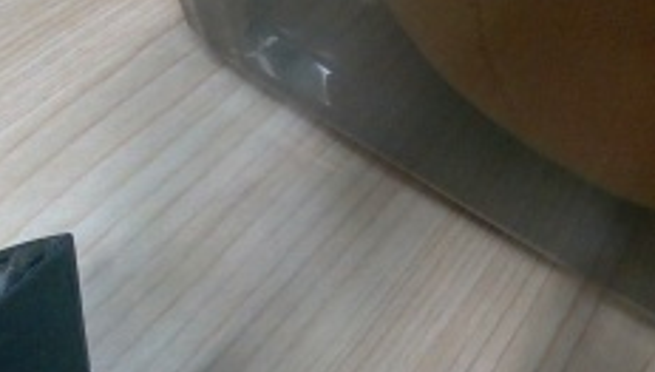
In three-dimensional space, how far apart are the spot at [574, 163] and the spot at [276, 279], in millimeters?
The distance is about 62 millimeters.

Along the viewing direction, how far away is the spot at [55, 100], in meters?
Roughly 0.148 meters.

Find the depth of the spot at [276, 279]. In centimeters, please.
Around 12.5 centimeters.

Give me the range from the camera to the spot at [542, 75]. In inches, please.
3.9 inches, roughly.

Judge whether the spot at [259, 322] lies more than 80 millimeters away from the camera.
yep

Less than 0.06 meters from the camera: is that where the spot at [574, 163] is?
nope

